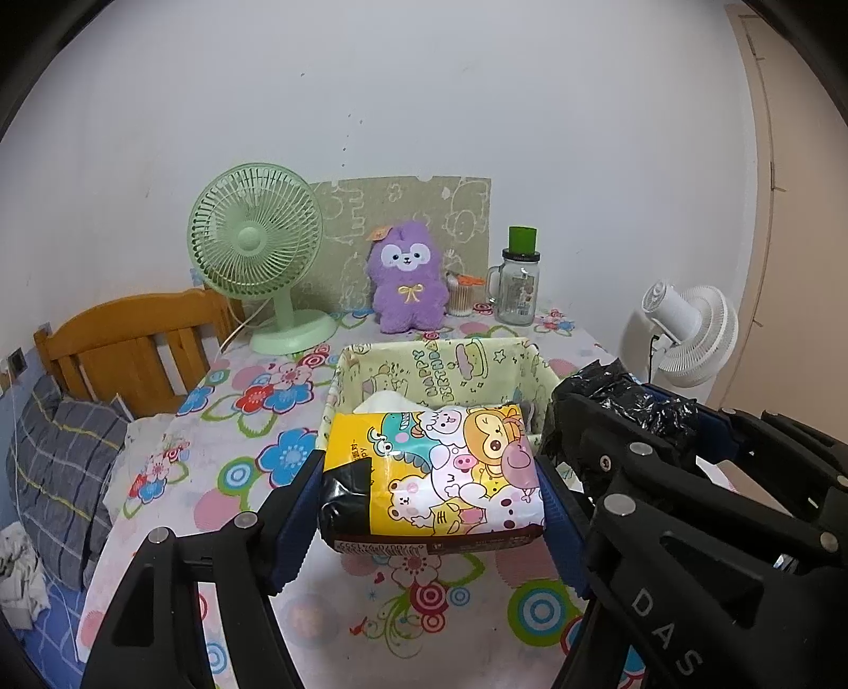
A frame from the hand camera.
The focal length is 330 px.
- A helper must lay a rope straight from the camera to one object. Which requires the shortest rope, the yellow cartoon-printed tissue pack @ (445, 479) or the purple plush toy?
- The yellow cartoon-printed tissue pack.
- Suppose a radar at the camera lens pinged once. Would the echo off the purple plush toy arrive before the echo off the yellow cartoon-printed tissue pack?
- No.
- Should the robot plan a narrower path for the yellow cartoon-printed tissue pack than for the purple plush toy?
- Yes.
